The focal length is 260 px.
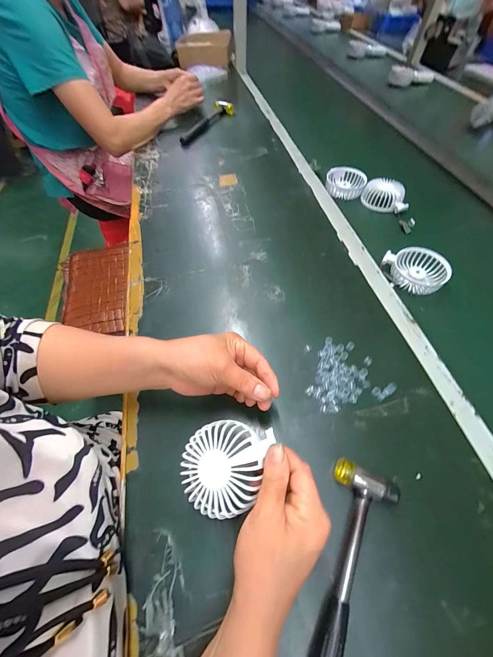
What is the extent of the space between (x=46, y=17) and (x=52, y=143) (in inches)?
10.69

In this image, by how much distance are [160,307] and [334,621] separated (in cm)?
41.5

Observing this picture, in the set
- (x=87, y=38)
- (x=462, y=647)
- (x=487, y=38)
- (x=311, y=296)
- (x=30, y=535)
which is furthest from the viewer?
(x=487, y=38)

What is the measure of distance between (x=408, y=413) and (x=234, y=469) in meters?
0.227

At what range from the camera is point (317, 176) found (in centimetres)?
65.3

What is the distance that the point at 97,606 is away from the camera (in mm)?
201

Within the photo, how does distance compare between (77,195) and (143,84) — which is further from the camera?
(143,84)

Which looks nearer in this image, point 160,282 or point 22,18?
point 160,282

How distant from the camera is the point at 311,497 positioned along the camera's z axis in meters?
0.224

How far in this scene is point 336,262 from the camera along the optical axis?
1.563 ft

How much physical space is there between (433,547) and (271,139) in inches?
34.57

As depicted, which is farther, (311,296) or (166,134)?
(166,134)

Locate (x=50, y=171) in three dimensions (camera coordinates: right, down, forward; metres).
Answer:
(-0.604, -0.484, 0.817)

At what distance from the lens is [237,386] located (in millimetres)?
272

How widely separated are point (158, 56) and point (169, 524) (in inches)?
58.32

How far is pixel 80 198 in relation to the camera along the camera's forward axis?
0.868 m

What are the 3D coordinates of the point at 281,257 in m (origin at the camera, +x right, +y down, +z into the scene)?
(0.065, -0.132, 0.488)

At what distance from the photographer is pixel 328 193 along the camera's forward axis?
61.9 cm

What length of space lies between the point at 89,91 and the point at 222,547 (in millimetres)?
935

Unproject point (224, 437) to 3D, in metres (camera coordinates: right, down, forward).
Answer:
(-0.021, 0.108, 0.262)

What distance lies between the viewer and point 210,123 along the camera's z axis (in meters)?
0.824

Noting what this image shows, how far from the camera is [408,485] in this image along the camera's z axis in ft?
0.951

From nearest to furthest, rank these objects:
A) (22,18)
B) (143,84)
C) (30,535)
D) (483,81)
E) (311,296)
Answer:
1. (30,535)
2. (311,296)
3. (22,18)
4. (143,84)
5. (483,81)
